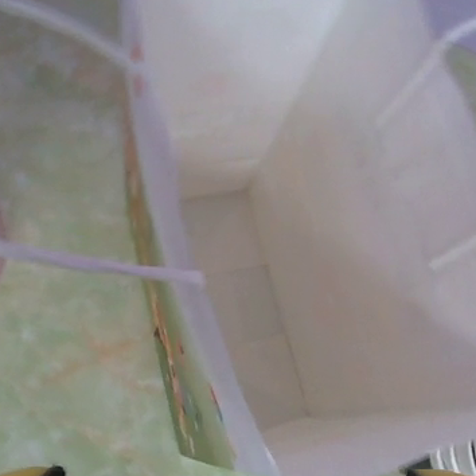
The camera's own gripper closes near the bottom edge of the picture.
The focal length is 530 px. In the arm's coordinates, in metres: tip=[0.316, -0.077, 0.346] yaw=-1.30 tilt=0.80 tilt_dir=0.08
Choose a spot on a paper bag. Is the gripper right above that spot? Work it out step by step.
Paper bag: pixel (342, 350)
Where the gripper would land: (152, 447)
Error right in the image ≈ 0.118 m
Error up in the image ≈ 0.065 m
Image right, in the arm's axes = (cos(yaw), sin(yaw)) = (cos(-1.30), sin(-1.30)) = (0.267, -0.964)
Image up, in the arm's axes = (-sin(yaw), cos(yaw)) = (0.964, 0.267)
Move = error right * image right + error up * image up = 0.118 * (0.267, -0.964) + 0.065 * (0.964, 0.267) = (0.094, -0.096) m
Target = tip + move = (0.316, -0.077) + (0.094, -0.096) = (0.410, -0.173) m
Length of the move = sqrt(0.094^2 + (-0.096)^2) = 0.134 m
Lined up (within 0.02 m)? 0.134 >= 0.02, so no
